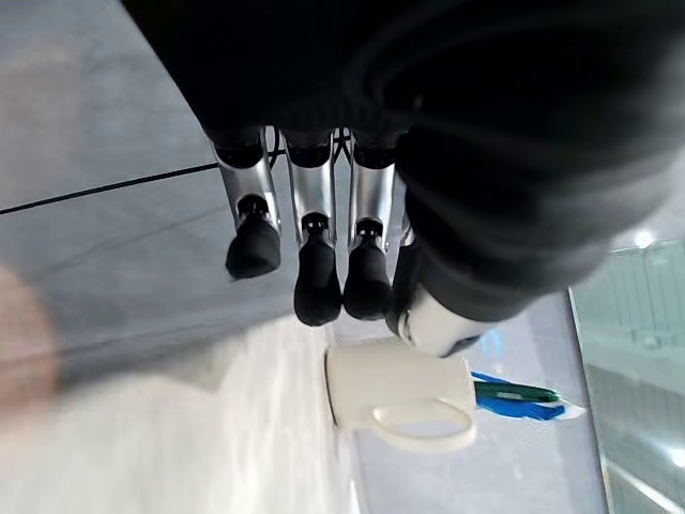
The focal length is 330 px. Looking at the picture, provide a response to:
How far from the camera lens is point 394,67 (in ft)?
0.176

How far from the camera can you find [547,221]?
0.054m

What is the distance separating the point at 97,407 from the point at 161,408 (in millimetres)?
15

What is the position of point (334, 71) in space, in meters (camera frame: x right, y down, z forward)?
(-0.003, -0.037, 0.060)

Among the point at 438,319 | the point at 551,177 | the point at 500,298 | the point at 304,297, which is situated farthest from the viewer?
the point at 304,297

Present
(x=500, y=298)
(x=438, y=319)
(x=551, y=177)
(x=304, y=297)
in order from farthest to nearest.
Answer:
(x=304, y=297), (x=438, y=319), (x=500, y=298), (x=551, y=177)

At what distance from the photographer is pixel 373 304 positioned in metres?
0.118

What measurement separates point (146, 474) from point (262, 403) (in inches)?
2.45

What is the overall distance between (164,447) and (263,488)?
53 millimetres

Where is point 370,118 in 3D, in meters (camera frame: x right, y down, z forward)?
(0.005, -0.034, 0.072)

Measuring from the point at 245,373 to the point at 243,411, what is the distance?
1.4 cm

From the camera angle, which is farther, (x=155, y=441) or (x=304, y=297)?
(x=304, y=297)

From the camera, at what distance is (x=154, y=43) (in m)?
0.061

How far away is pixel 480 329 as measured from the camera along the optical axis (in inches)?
3.43

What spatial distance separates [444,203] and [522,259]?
0.057 ft

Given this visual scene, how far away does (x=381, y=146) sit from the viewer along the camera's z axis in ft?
0.373

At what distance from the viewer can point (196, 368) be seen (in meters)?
0.094

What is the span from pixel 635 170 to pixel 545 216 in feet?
0.040

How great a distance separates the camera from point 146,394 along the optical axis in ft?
0.248

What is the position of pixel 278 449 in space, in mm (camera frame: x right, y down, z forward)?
(-28, 69, 135)

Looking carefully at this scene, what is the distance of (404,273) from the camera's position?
9.8 centimetres

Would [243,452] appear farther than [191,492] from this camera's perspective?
Yes

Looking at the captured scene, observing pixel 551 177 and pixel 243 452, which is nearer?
pixel 551 177
